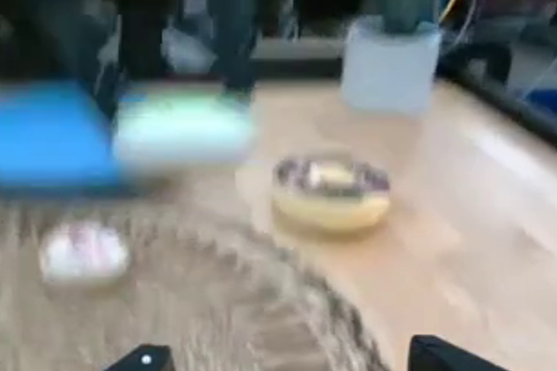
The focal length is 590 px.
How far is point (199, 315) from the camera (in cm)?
30.8
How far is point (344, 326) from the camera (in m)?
0.308
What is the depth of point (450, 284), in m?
0.353
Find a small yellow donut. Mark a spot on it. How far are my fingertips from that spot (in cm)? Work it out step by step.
Where the fingertips would meet: pixel (299, 365), depth: about 10.9 cm
Small yellow donut: pixel (330, 190), depth: about 39.2 cm
Ahead = object depth - fingertip depth = 39.2 - 10.9 = 28.3 cm
Right of the fingertips: about 4.8 cm
Down from the fingertips: about -6.8 cm
Straight-line distance = sqrt(ahead^2 + right^2 + down^2) = sqrt(28.3^2 + 4.8^2 + (-6.8)^2) = 29.5 cm
